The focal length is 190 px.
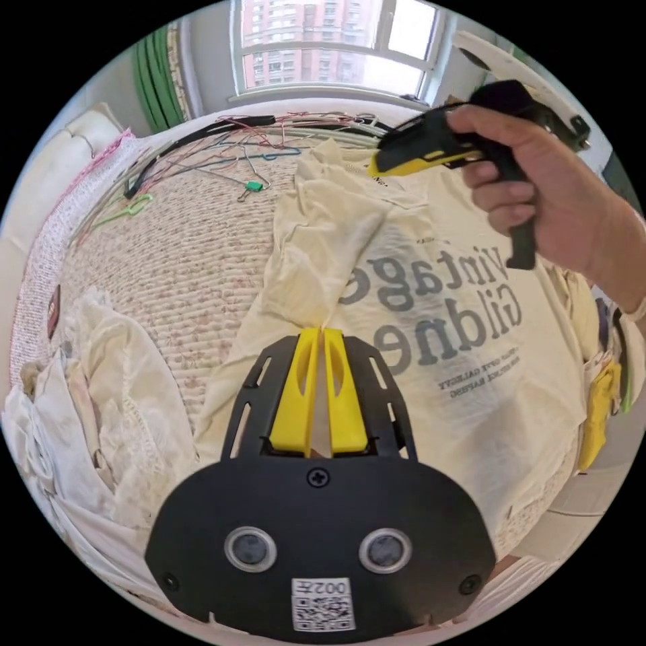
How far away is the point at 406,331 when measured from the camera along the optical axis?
7.54 inches

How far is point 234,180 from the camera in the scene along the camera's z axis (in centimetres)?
26.8

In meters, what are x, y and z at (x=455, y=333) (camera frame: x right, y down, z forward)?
(0.154, 0.005, 0.195)

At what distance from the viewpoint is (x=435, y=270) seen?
21.8 centimetres

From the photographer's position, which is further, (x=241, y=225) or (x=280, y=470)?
(x=241, y=225)

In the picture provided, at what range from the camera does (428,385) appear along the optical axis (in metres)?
0.178

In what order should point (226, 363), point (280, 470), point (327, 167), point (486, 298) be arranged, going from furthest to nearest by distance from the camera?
point (327, 167) → point (486, 298) → point (226, 363) → point (280, 470)

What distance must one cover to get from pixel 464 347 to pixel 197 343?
1.006 ft

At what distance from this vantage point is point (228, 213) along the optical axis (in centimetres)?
24.0

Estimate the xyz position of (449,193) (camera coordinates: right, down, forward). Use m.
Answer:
(0.255, -0.281, 0.284)

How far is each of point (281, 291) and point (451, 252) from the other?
0.246 meters

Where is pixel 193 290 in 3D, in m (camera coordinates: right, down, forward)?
(-0.167, -0.049, 0.201)

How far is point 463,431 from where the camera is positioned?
15.9cm

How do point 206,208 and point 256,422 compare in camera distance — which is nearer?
point 256,422

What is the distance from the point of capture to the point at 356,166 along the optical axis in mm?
289

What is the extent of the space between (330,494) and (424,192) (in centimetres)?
41.7

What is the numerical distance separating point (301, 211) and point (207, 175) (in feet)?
0.860

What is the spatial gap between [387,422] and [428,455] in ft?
0.488

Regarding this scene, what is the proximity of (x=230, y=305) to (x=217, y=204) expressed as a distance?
20.3 centimetres

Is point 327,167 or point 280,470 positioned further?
point 327,167

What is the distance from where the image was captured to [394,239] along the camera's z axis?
0.739 ft

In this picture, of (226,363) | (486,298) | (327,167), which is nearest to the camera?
(226,363)

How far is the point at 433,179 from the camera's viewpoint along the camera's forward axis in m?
0.284
